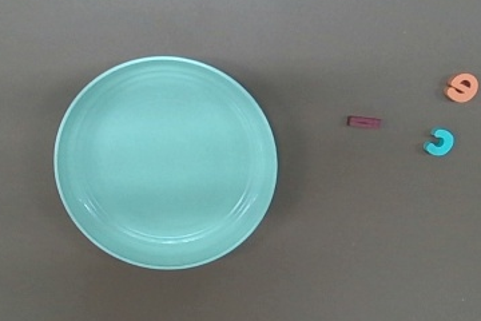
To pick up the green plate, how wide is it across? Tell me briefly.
roughly 19.5 cm
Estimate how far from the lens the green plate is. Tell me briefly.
About 47.6 cm.
